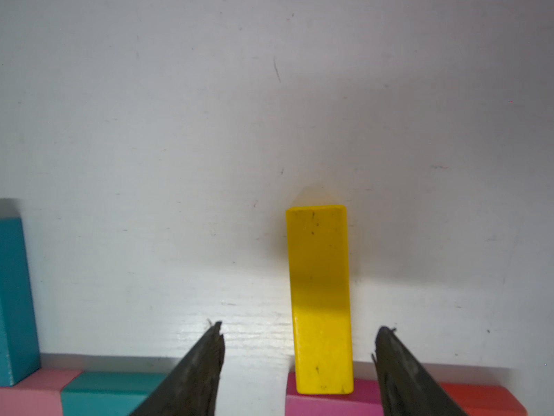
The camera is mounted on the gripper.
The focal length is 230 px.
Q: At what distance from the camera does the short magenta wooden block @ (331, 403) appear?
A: 12.1 cm
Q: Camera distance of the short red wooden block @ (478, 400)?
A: 11.6 cm
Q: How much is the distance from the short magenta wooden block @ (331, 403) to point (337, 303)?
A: 5.1 cm
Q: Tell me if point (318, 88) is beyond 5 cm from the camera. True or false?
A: True
